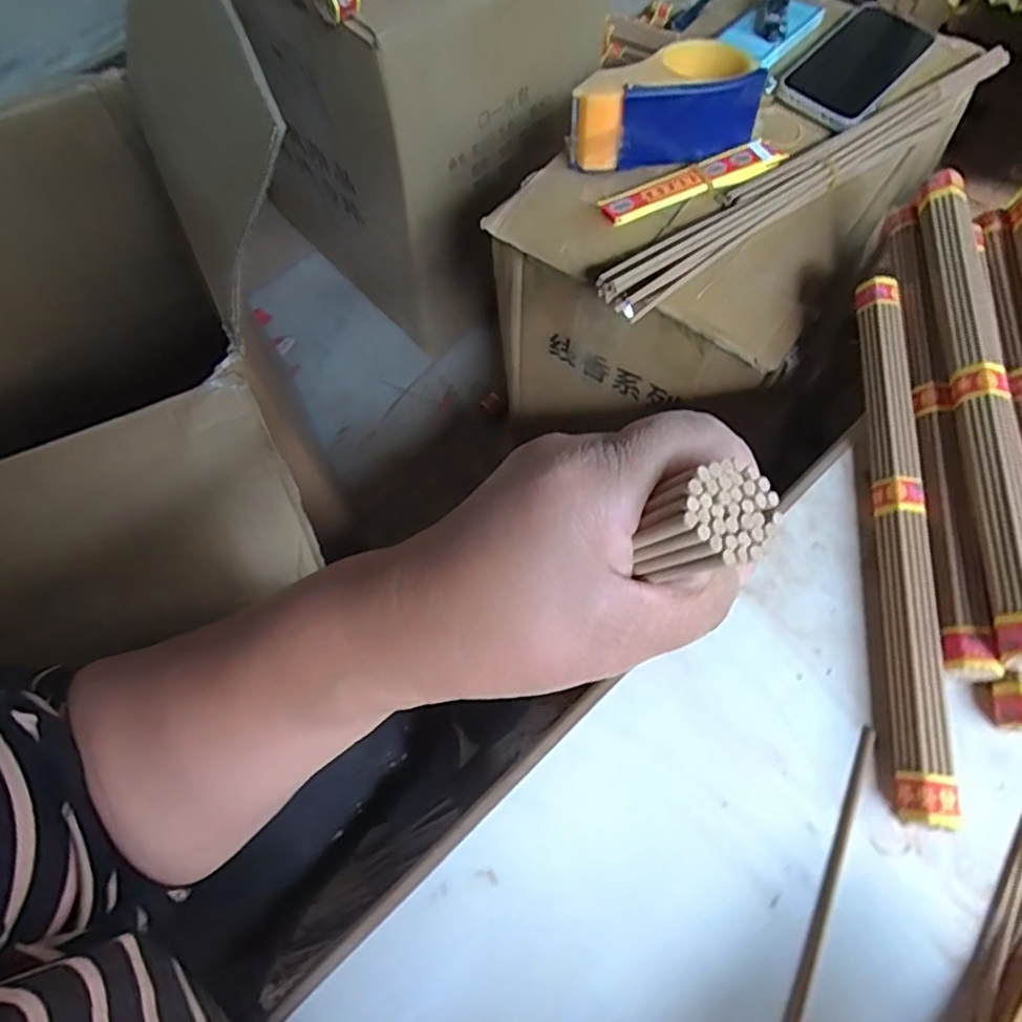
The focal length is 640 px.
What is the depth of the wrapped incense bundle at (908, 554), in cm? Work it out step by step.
Edges: (862, 282), (926, 824)
Physical size ≈ 30.5 cm
Size in pixels = √((926 - 862)² + (824 - 282)²) = 546 px
Depth = focal length × physical size / size in pixels = 640 × 30.5 / 546 = 35.8 cm
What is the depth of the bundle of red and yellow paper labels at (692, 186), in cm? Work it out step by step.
Edges: (604, 216), (780, 150)
Physical size ≈ 15.0 cm
Size in pixels = √((780 - 604)² + (216 - 150)²) = 188 px
Depth = focal length × physical size / size in pixels = 640 × 15.0 / 188 = 51.1 cm
